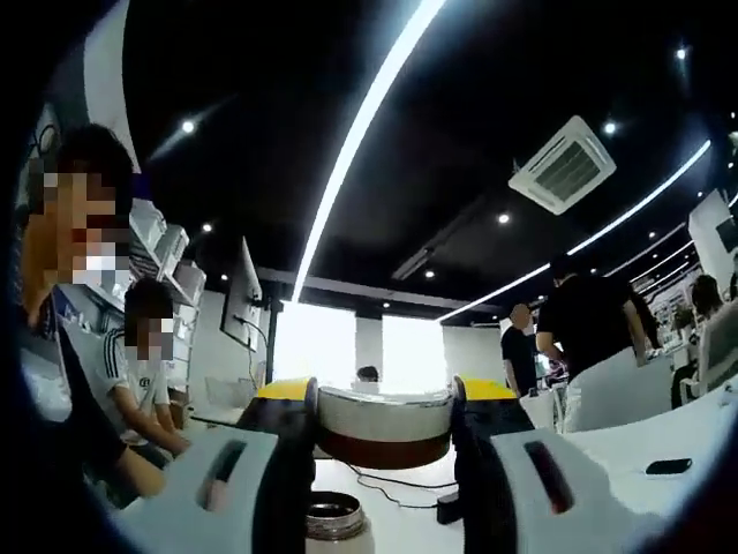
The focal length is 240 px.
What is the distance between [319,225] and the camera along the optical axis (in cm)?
236.1

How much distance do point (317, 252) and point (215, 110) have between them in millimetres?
2416

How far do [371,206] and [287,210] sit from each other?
1002 millimetres

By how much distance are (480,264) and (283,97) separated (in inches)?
140.92

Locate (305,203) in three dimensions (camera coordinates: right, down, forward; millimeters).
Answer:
(-874, -740, 2593)

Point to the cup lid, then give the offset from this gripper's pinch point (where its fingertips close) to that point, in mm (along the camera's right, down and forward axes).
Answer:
(383,425), offset (-11, 7, -45)

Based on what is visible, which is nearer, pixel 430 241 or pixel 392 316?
pixel 430 241

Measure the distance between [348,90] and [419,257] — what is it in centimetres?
254.5

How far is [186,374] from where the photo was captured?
2.278 m

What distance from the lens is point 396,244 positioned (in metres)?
3.331

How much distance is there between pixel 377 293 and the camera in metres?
4.457

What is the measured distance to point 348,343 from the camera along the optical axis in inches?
175.64

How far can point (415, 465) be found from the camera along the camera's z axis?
0.257 ft

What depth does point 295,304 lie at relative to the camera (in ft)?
14.438

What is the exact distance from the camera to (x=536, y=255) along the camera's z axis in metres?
3.468

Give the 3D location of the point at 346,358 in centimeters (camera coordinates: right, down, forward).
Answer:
(-66.7, 165.8, 429.3)

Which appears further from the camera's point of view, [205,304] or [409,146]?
[205,304]

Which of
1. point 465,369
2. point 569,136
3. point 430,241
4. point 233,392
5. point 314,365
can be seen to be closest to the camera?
point 569,136
